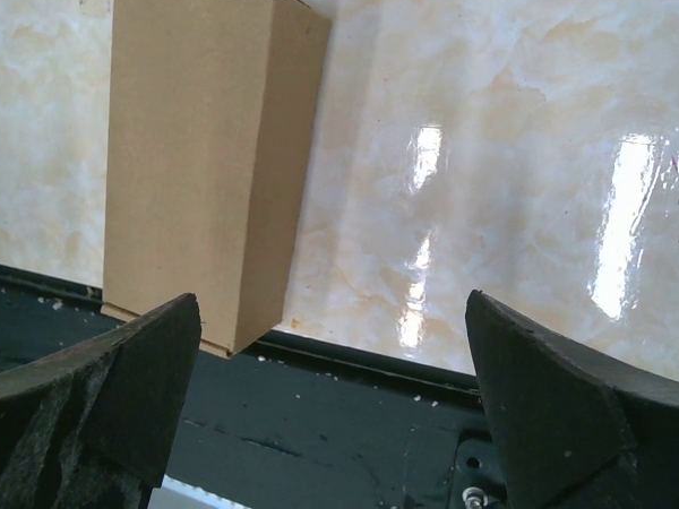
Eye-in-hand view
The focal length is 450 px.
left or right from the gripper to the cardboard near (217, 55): Left.
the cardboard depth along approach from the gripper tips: 11.5 cm.
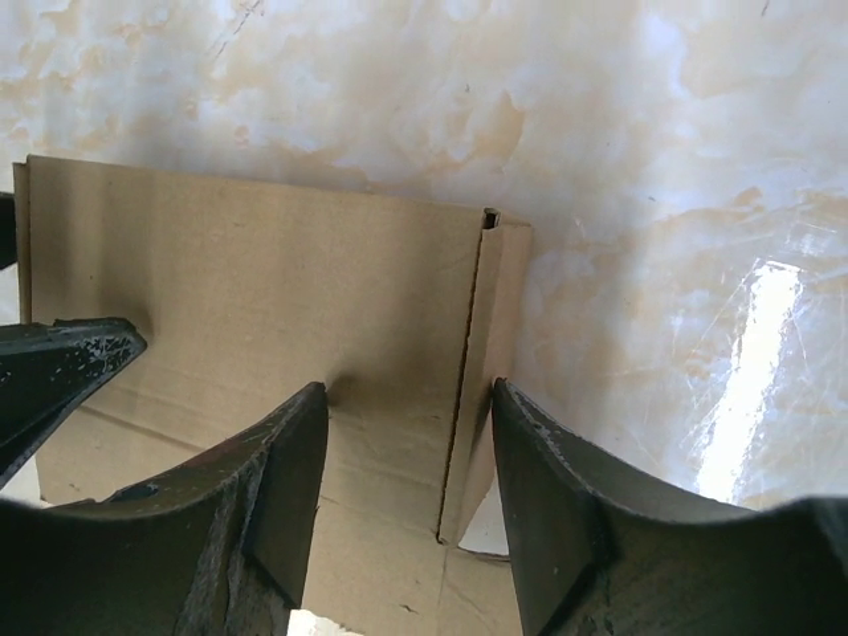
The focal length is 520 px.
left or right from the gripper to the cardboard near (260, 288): Left.
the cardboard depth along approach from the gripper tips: 2.7 cm.
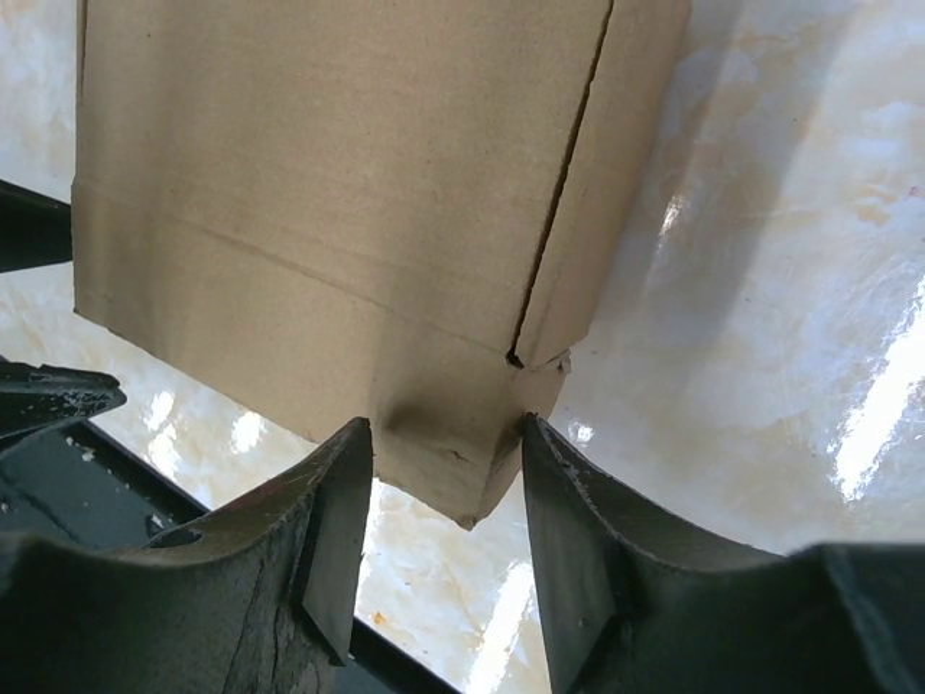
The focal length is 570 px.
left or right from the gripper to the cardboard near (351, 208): Left.
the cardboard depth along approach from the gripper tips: 4.0 cm.
